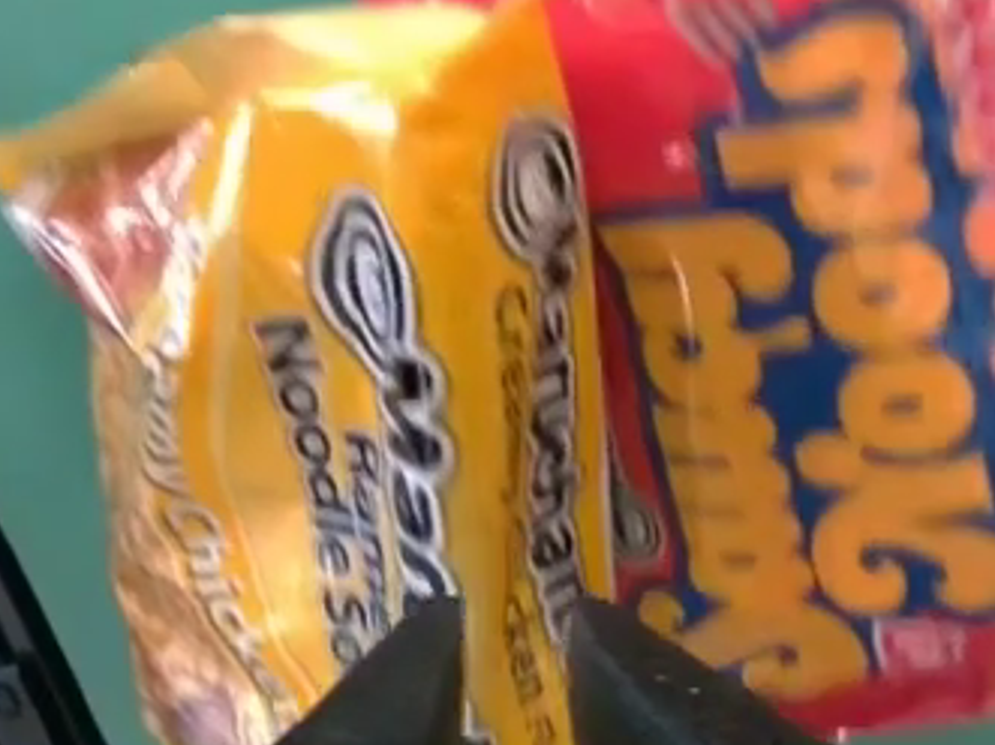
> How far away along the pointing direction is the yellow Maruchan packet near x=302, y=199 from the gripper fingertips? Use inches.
1.3 inches
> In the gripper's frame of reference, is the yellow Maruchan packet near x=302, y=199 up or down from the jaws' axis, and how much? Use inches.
1.8 inches up
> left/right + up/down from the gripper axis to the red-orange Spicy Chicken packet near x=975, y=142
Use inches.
2.5 inches right, then 2.1 inches up
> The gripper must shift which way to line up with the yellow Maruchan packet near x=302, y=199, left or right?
left
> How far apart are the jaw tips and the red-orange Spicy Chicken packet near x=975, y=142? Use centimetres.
9.1 centimetres
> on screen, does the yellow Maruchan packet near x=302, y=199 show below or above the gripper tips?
above
